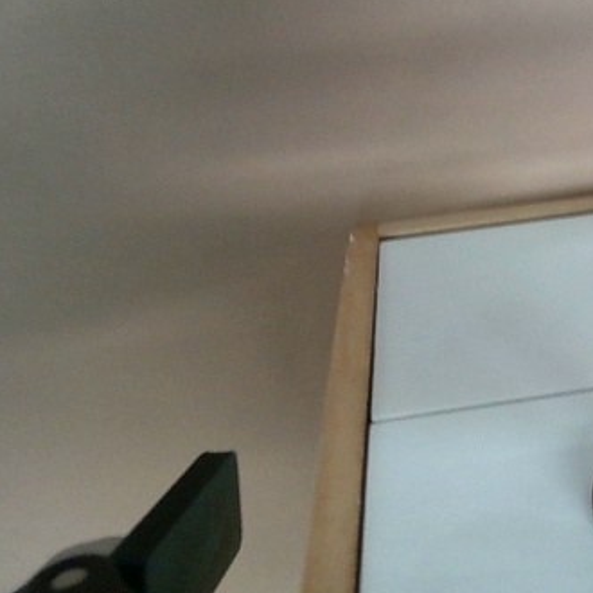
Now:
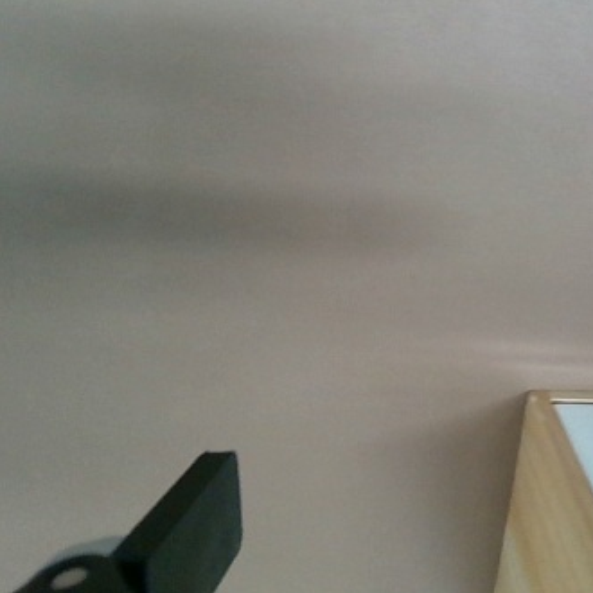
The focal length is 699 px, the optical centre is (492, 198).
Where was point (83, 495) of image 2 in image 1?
out of view
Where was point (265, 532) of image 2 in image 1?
[41, 474]
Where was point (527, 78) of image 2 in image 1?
out of view
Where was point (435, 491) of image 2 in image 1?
[262, 389]
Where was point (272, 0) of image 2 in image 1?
out of view
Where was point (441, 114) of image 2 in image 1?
out of view
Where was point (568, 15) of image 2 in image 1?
out of view
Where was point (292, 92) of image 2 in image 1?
out of view
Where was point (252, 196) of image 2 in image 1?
out of view
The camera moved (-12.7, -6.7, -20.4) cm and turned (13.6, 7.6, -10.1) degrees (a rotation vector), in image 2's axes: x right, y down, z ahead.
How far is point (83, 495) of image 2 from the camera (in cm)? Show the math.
Match in image 1: out of view, so can't triangulate
Estimated depth ≈ 43.0 cm
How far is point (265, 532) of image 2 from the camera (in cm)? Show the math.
Match in image 1: (41, 474)
Lens distortion: too large to triangulate
Estimated depth ≈ 46.6 cm
